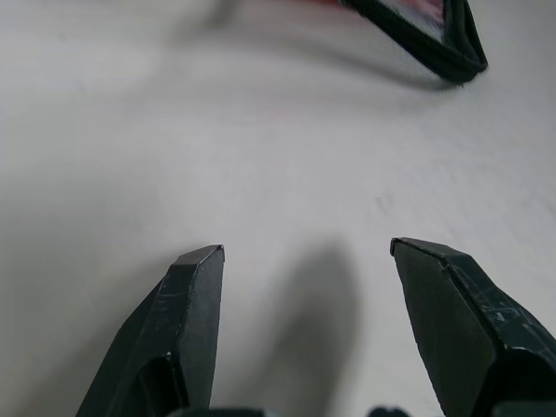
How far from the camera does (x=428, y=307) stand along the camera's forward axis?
85 mm

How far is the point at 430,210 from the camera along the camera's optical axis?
0.147 m

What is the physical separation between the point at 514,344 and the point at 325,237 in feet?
0.245

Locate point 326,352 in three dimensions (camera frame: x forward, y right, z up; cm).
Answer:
(10.8, 1.4, -4.3)

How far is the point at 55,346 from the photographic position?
9.5 cm

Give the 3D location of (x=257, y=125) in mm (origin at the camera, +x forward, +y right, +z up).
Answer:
(150, -8, 34)

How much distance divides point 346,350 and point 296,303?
0.020 meters

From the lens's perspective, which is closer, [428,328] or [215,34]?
[428,328]

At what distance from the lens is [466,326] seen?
2.67 inches

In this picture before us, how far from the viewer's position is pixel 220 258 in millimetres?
112

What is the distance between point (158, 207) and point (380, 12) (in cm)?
11.5

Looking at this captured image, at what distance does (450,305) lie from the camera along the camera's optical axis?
74mm

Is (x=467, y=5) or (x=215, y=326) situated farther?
(x=467, y=5)

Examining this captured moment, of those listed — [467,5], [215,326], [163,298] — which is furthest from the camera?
[467,5]

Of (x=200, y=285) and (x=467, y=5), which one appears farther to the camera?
(x=467, y=5)

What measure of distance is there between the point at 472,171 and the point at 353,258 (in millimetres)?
77

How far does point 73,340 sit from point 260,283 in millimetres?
54

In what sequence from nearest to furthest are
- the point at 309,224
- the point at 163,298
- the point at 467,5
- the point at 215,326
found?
the point at 163,298 → the point at 215,326 → the point at 309,224 → the point at 467,5

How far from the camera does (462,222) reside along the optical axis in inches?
5.76

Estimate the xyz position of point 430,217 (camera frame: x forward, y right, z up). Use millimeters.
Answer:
(144, 60, -4)

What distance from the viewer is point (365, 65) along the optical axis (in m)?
0.181

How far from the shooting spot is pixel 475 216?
0.149m

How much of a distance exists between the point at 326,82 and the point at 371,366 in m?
0.123
